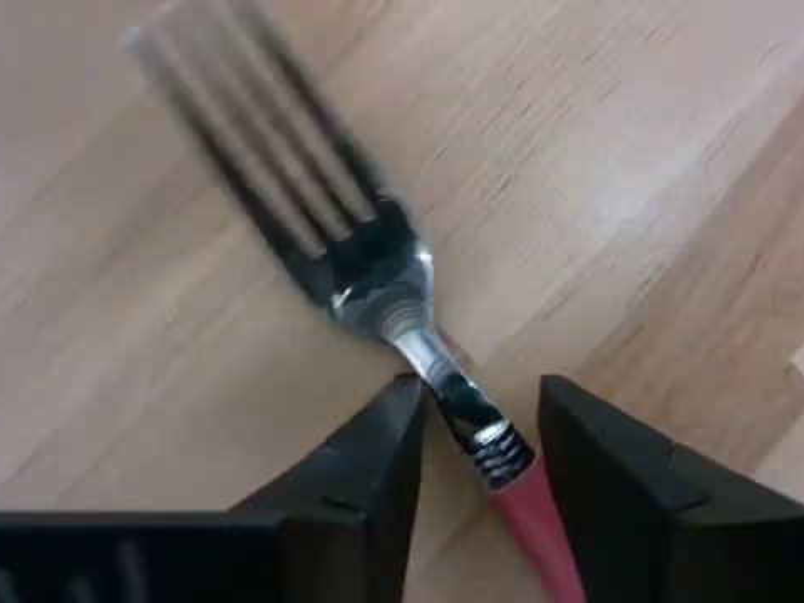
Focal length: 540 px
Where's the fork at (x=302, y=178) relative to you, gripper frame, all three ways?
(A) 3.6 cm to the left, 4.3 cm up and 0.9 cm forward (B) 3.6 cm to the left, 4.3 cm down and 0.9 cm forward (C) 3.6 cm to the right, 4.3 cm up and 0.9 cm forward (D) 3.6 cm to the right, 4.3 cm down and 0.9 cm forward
A
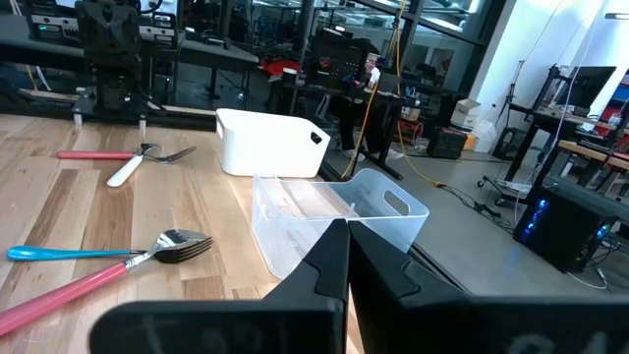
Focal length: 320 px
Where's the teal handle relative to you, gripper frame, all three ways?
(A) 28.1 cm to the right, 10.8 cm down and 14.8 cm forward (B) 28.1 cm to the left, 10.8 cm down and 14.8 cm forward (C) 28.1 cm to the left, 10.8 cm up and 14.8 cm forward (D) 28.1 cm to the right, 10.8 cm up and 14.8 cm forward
B
